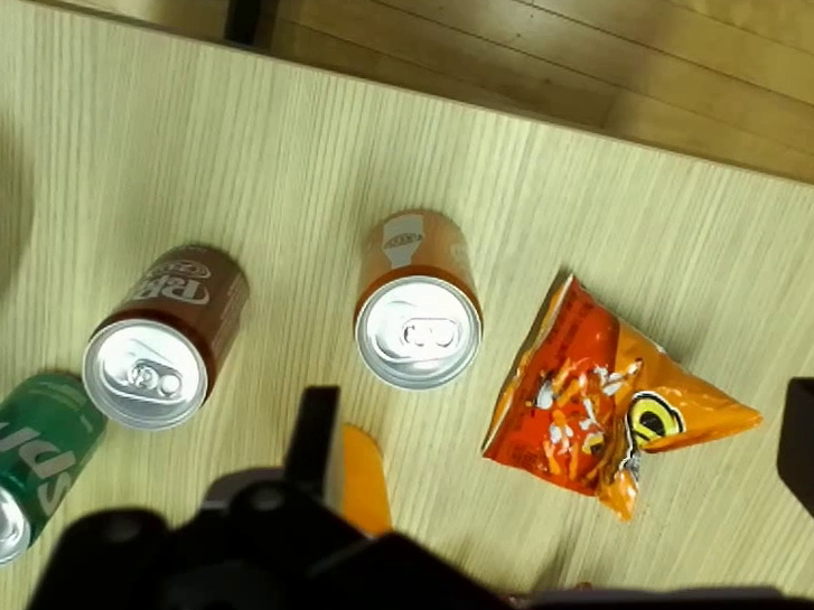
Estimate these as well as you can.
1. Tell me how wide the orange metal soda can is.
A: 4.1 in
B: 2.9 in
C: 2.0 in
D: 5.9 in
C
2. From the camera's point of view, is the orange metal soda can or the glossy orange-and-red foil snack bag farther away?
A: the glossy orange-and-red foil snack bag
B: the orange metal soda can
A
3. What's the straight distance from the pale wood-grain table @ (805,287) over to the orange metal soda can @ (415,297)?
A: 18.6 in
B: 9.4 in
B
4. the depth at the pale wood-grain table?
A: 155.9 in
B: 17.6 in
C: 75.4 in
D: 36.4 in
B
